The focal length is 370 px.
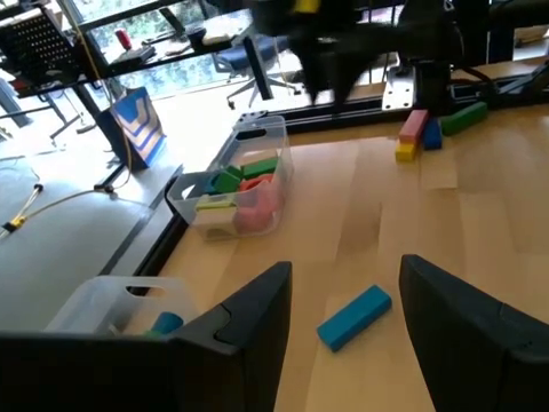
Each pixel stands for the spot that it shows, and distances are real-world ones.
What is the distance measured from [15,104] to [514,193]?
4.65m

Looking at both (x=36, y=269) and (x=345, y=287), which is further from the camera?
(x=36, y=269)

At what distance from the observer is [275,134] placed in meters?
0.64

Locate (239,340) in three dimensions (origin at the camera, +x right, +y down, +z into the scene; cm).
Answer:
(-0.5, 2.1, 5.8)

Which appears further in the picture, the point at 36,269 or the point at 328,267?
the point at 36,269

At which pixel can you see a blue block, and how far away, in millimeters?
(355, 315), 348 millimeters

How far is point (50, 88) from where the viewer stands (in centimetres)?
224.0

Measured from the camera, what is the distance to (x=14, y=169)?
145.71 inches

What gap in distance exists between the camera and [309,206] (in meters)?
0.52

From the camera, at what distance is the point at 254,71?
2246 mm

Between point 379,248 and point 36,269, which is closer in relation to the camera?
point 379,248

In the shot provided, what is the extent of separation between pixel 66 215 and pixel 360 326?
2757 millimetres

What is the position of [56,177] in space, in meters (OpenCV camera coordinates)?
(-1.839, -0.236, 3.240)

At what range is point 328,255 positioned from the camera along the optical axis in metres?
0.44

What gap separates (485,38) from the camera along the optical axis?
2.559 ft

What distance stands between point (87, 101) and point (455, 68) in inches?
104.11

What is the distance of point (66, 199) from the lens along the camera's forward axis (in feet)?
9.33

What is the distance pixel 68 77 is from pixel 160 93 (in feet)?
5.00
